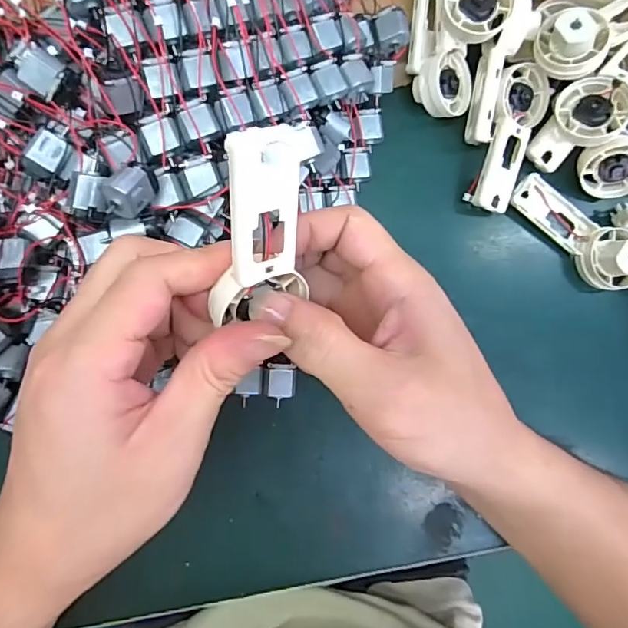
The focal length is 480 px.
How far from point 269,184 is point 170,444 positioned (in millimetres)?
94

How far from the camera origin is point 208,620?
41.2cm

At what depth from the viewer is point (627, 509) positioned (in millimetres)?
245

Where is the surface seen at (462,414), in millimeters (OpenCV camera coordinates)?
(53, 33, 183)

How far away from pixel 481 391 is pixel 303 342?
7.4cm

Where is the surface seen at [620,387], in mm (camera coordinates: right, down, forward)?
(203, 44, 338)

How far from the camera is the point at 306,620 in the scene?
39.6 cm

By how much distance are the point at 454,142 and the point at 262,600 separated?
0.38 metres

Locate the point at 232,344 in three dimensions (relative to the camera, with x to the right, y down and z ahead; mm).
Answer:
(-29, 8, 170)

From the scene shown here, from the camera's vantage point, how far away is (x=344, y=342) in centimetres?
17.5

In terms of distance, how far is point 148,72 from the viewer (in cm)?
21.7

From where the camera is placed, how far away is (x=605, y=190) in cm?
31.5

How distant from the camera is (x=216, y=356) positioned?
17.2 centimetres

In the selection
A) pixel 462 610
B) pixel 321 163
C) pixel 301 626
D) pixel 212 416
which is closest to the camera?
pixel 212 416

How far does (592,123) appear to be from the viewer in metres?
0.28

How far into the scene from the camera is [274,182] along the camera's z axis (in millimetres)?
153

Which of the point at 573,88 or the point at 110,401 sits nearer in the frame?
the point at 110,401

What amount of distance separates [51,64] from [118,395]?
0.521 ft

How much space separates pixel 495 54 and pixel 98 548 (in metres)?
0.32

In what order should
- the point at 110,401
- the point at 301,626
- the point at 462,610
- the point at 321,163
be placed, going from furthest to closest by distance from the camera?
1. the point at 462,610
2. the point at 301,626
3. the point at 321,163
4. the point at 110,401

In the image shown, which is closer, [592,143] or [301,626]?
[592,143]

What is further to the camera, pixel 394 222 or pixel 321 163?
pixel 394 222

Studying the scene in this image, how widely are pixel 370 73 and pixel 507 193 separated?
0.12 meters
